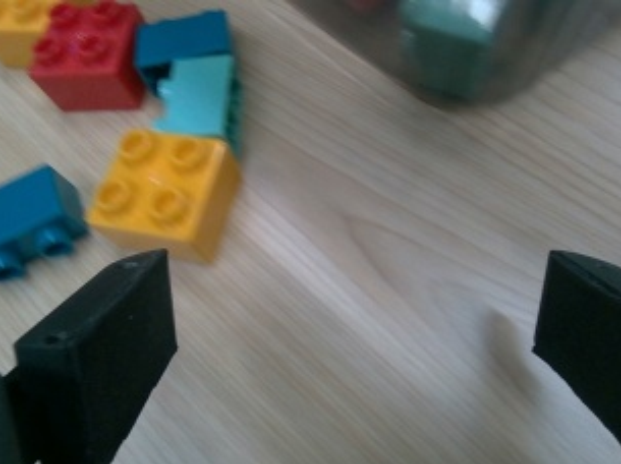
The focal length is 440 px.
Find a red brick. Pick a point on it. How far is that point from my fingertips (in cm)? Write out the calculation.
Where the fingertips would meet: at (353, 277), depth ≈ 11.2 cm
Red brick: at (90, 53), depth ≈ 13.9 cm
Forward = object depth - fingertip depth = 13.9 - 11.2 = 2.7 cm
Right of the fingertips ≈ -8.1 cm
Down from the fingertips ≈ -6.9 cm
Straight-line distance = √(forward² + right² + down²) = √(2.7² + (-8.1)² + (-6.9)²) = 11.0 cm
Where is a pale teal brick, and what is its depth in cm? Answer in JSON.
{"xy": [206, 96], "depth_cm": 13.6}
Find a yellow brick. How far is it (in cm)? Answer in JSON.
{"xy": [165, 194], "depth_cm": 11.7}
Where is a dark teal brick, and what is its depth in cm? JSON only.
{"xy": [15, 222], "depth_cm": 12.5}
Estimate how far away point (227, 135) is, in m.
0.138
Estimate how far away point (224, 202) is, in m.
0.131
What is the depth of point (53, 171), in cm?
13.3
